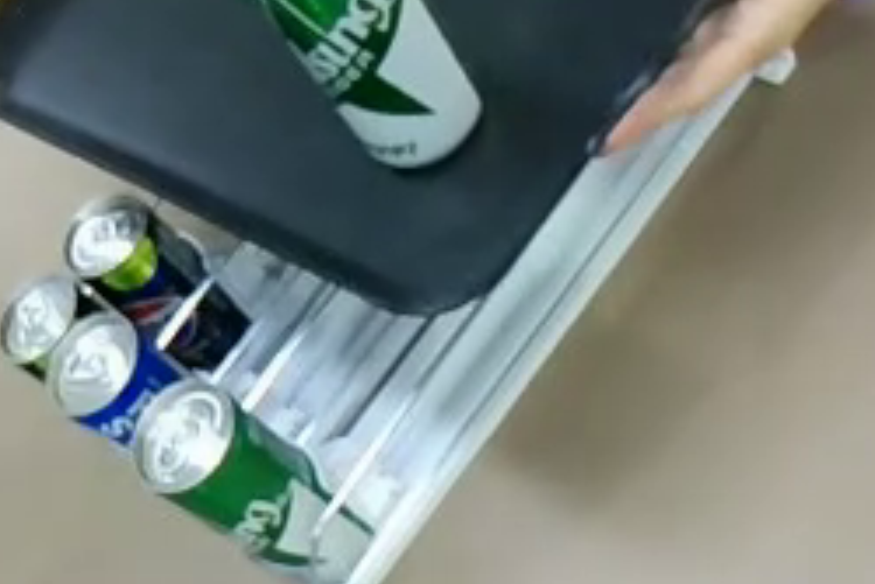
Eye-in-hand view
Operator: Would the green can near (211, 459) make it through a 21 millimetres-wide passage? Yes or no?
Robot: no
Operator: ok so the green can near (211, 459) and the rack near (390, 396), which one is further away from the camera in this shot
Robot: the rack
